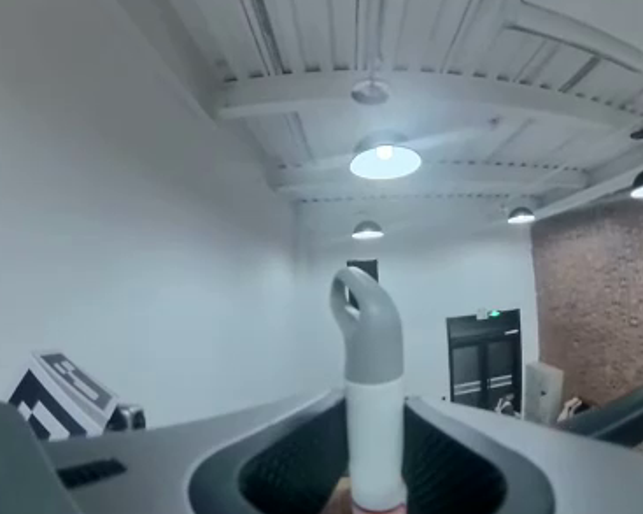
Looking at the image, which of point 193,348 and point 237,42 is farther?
point 193,348

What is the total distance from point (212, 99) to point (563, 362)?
7018mm

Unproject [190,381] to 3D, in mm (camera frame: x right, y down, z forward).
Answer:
(-1088, 985, 2000)

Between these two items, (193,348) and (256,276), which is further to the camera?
(256,276)

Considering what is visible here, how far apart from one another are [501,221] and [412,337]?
3.291m

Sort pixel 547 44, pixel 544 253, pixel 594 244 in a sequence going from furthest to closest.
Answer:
pixel 544 253
pixel 594 244
pixel 547 44

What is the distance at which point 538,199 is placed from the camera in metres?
4.752

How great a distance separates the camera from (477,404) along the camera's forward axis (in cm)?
480.4

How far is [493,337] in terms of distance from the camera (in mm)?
4863

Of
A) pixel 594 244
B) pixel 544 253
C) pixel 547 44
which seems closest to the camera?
pixel 547 44

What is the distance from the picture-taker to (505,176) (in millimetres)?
3558

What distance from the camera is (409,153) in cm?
155.6

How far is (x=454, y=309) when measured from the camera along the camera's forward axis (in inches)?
195.43

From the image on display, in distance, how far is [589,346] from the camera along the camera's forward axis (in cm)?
315.7

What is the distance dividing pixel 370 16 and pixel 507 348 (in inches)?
249.88

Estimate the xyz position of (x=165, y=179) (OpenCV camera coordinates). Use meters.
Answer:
(-1.110, -0.527, 1.766)

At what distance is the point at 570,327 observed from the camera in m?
3.686

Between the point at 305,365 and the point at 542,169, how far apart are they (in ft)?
19.161

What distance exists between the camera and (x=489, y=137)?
2.836 m

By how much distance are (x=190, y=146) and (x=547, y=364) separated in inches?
282.80

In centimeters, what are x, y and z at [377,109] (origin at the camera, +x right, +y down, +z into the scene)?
(54.6, -157.5, 255.0)

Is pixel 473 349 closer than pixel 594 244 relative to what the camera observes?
No

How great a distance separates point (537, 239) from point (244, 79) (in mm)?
6317
